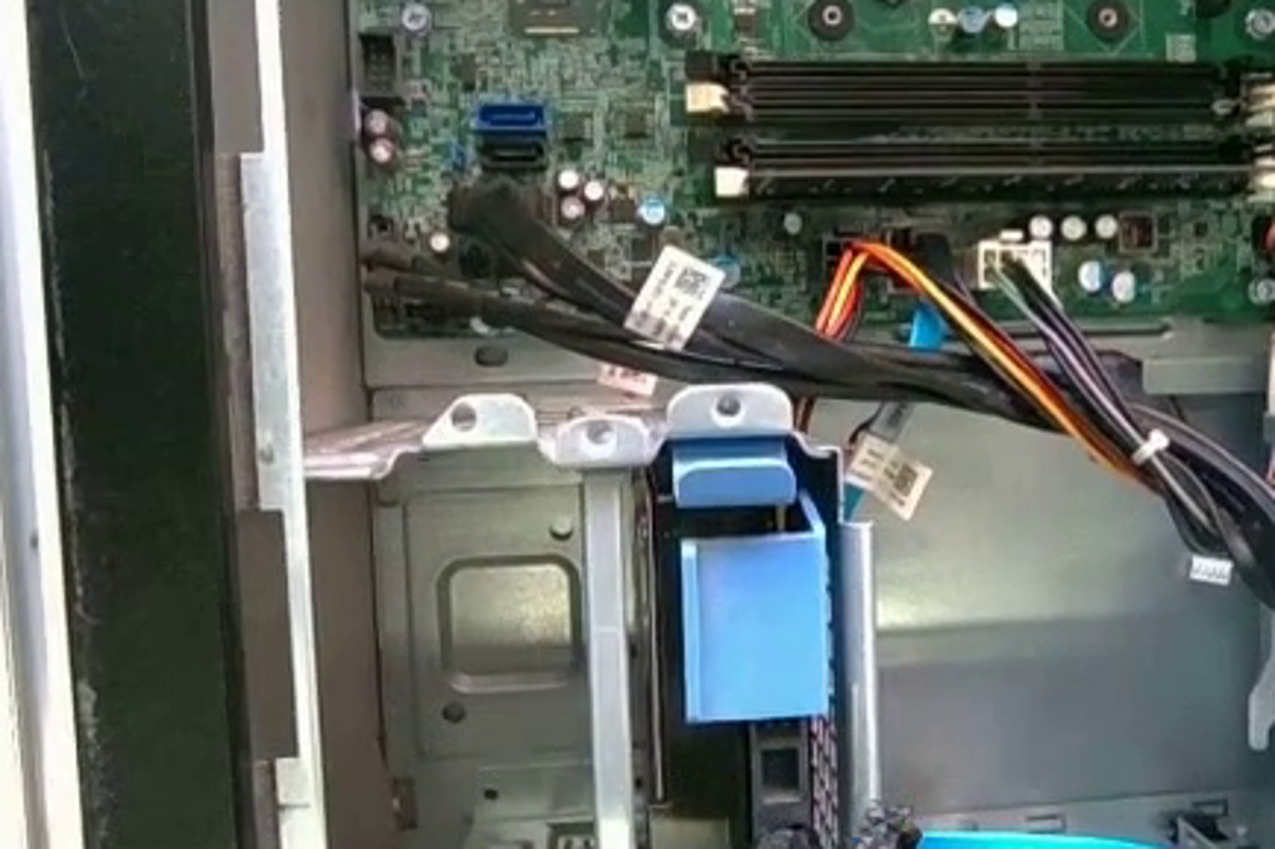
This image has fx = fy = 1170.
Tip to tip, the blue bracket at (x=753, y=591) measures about four centimetres.
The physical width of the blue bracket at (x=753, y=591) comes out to two centimetres.
